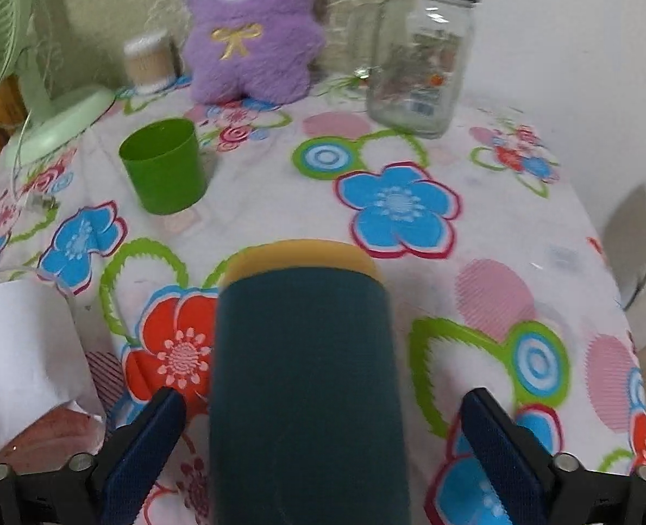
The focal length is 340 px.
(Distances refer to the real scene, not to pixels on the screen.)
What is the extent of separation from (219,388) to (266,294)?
0.110 feet

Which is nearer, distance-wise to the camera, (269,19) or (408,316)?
(408,316)

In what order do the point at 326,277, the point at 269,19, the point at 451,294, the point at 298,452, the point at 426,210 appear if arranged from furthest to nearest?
the point at 269,19
the point at 426,210
the point at 451,294
the point at 326,277
the point at 298,452

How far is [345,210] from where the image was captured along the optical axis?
0.672 feet

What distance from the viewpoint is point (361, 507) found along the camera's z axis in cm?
6.9

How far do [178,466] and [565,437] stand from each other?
0.19m

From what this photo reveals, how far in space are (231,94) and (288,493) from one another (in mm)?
322

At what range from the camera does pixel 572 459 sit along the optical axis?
0.186 ft

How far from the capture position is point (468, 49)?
20.3 centimetres

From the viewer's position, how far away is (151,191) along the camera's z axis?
187 millimetres

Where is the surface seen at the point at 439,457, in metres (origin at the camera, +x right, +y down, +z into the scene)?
(0.050, 0.082, 0.118)

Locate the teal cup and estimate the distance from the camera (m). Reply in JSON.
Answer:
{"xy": [307, 414], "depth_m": 0.082}

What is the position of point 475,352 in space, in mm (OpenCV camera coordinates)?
(76, 43, 149)

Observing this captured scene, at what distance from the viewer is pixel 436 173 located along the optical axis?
235mm

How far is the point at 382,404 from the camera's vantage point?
0.292 ft

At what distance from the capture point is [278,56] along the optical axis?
25.7cm

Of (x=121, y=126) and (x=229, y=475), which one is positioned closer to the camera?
(x=229, y=475)

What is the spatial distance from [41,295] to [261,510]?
0.408 feet
